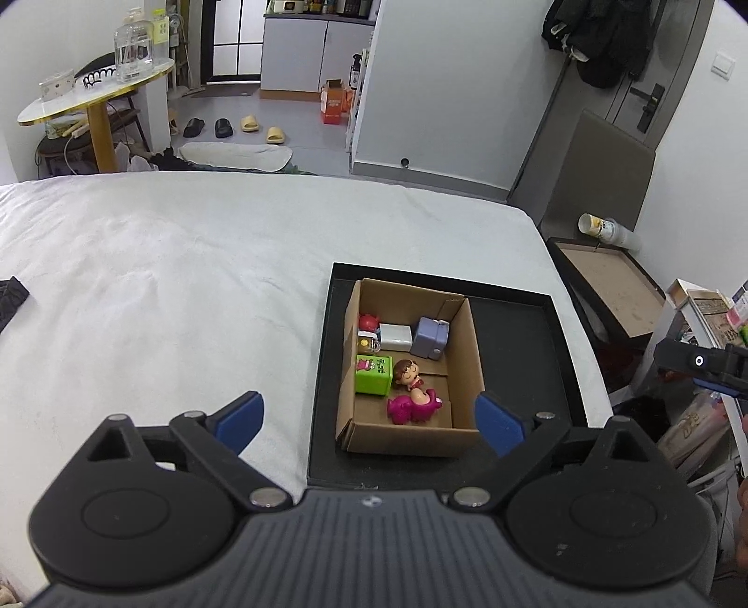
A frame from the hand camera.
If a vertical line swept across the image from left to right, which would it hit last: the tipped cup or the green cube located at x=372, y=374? The tipped cup
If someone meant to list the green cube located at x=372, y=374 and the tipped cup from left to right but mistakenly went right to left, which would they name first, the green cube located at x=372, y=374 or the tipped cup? The tipped cup
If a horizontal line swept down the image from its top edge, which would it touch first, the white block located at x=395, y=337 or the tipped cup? The tipped cup
